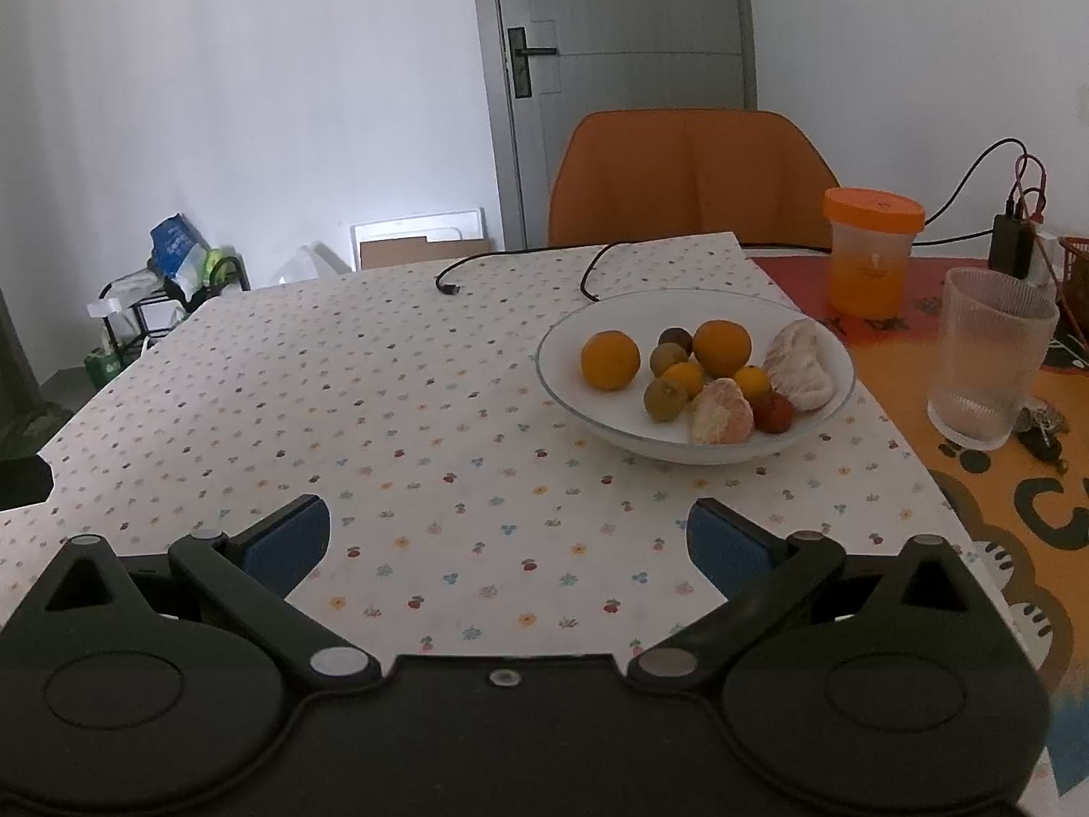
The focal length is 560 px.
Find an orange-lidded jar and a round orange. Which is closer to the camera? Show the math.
Orange-lidded jar: at (872, 254), depth ~ 41.4 cm
Round orange: at (610, 361), depth ~ 36.2 cm
Compare the depths: 36.2 < 41.4
Closer: round orange
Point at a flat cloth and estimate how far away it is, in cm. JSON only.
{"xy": [377, 412], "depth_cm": 39.9}
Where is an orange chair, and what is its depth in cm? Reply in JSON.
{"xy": [692, 172], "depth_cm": 81.6}
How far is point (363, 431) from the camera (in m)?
0.379
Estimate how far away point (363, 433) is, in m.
0.376
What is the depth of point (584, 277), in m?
0.569
